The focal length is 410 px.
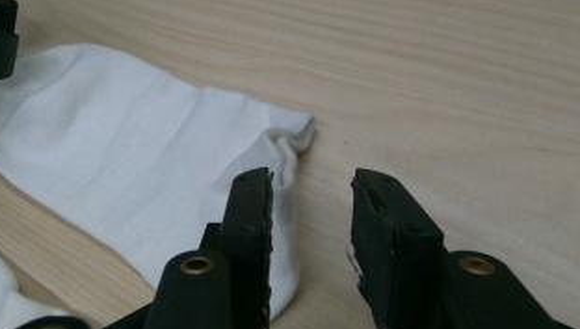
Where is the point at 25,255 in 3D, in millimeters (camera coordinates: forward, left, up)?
(161, 110, -38)

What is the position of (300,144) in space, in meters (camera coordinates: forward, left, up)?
(0.162, -0.004, 0.008)

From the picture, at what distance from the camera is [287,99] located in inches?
7.04

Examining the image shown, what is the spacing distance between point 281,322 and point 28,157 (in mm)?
144

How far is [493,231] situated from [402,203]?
73 millimetres

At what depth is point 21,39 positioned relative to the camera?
0.233m

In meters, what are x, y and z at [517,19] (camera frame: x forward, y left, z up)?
(0.180, -0.099, 0.063)

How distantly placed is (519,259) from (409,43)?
101 mm

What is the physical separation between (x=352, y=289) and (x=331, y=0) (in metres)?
0.142

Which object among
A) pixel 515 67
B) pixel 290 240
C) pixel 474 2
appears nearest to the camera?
pixel 290 240

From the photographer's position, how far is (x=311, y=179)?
0.517ft

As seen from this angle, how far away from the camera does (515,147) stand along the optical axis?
150 mm

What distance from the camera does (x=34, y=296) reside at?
0.498 feet

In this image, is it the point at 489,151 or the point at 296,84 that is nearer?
the point at 489,151

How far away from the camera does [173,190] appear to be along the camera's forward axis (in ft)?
0.528

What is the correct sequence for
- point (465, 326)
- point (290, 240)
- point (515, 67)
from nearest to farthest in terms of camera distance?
point (465, 326), point (290, 240), point (515, 67)

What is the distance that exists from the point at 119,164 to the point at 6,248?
0.191ft

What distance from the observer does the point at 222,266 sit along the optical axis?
6.8 centimetres

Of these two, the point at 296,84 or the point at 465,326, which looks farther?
the point at 296,84

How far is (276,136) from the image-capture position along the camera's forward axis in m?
0.161

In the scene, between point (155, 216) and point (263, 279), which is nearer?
point (263, 279)

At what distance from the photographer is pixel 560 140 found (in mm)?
149

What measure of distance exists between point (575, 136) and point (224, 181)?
5.13 inches
